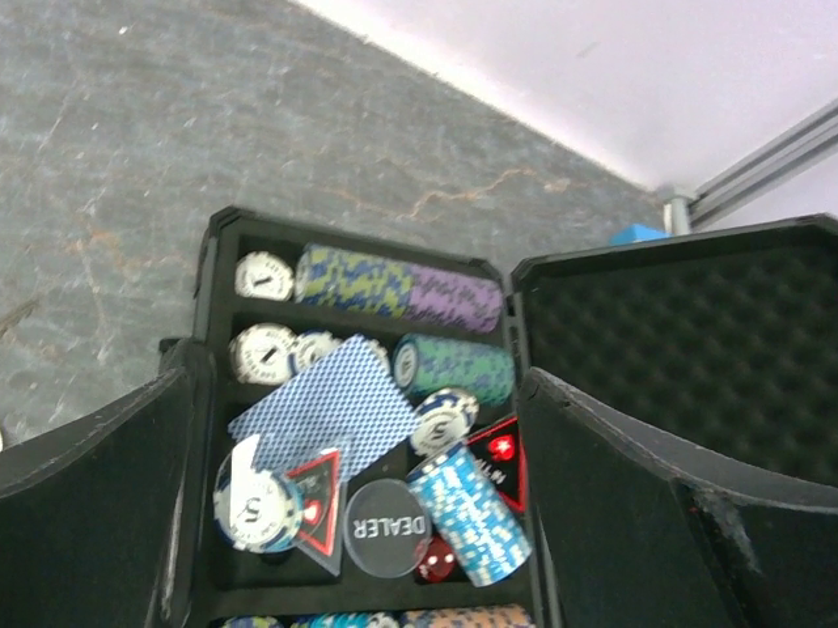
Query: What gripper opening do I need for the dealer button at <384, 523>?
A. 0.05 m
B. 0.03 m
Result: A.
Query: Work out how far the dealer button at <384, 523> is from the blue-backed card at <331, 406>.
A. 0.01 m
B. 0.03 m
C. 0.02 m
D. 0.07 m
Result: D.
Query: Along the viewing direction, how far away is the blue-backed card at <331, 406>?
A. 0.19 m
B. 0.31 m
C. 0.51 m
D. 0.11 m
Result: B.
